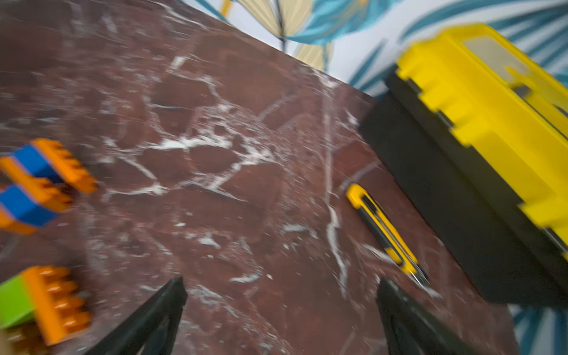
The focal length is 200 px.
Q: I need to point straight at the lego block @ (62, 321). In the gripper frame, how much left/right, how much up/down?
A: left by 183 mm / down by 90 mm
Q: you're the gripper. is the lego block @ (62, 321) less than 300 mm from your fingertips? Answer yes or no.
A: yes
